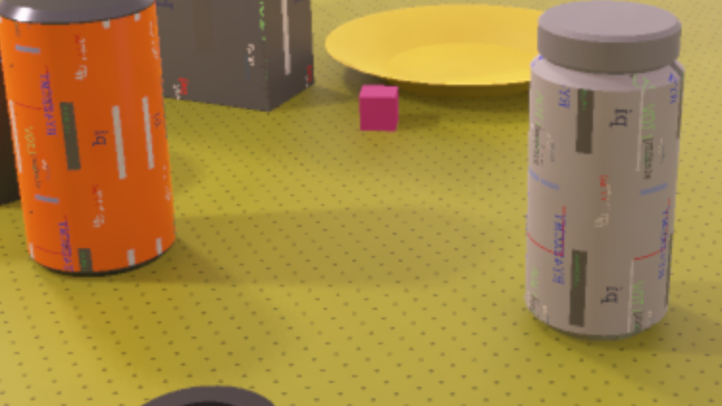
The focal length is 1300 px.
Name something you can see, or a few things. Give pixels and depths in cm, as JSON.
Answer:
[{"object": "jar", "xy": [603, 168], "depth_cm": 48.7}, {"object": "can", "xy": [87, 124], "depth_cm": 56.0}, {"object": "plate", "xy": [443, 49], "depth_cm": 89.0}]

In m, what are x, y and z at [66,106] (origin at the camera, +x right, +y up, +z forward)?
(-0.122, 0.040, 0.556)

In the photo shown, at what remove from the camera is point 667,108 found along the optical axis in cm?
48.4

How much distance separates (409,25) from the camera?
91.0 centimetres

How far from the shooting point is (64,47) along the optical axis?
54.6 cm

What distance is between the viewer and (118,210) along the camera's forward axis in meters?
0.579

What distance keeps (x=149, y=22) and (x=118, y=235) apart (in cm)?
9.5

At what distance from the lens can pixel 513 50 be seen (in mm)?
882

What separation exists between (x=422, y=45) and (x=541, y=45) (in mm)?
409

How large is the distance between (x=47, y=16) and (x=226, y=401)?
0.187 metres

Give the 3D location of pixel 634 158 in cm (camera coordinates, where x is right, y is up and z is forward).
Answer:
(10.4, 1.7, 48.6)

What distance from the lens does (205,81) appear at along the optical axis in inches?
31.53

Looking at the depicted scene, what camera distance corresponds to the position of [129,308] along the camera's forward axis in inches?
22.19

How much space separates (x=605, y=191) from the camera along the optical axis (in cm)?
49.1
